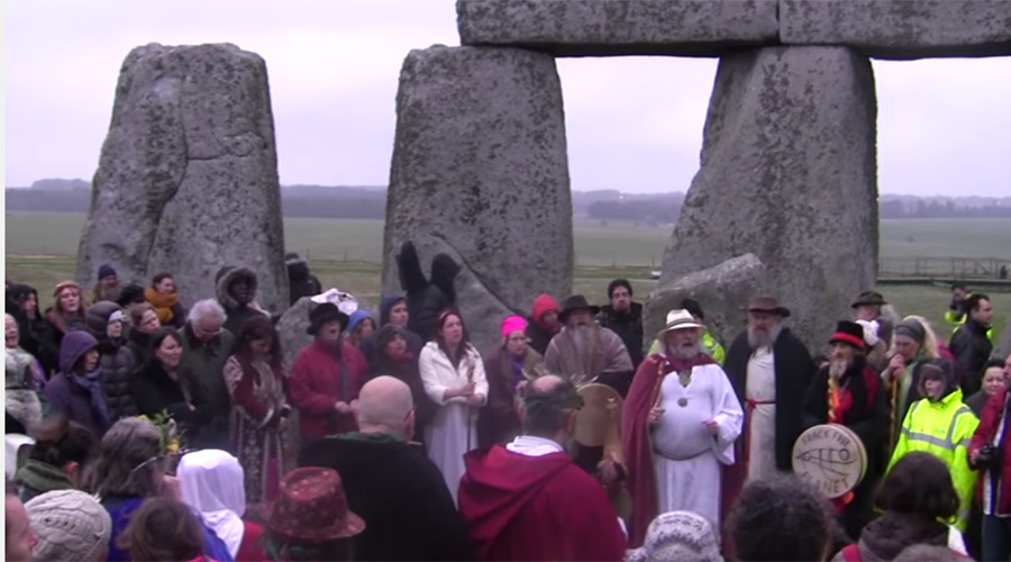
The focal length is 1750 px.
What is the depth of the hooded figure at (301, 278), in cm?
1241.4
